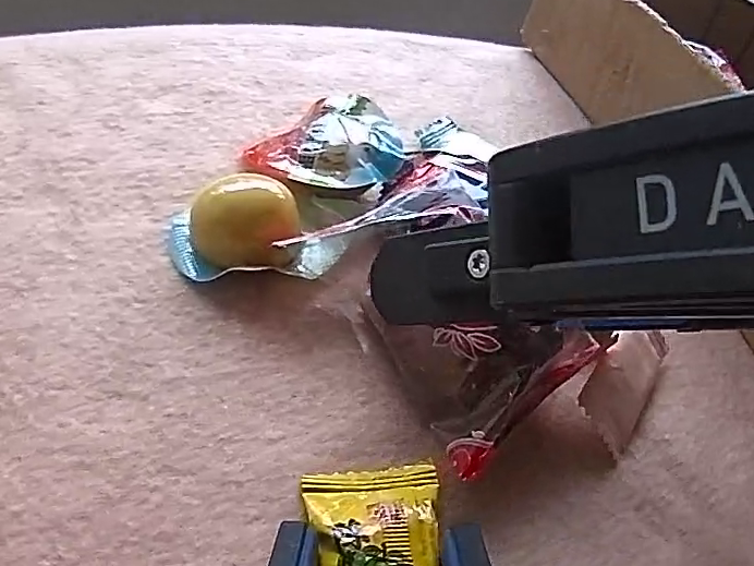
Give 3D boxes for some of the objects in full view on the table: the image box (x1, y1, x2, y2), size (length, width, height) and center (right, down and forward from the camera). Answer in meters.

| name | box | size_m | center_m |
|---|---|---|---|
| yellow round candy | [188, 172, 302, 269] | [0.027, 0.021, 0.017] | [-0.033, -0.014, 0.166] |

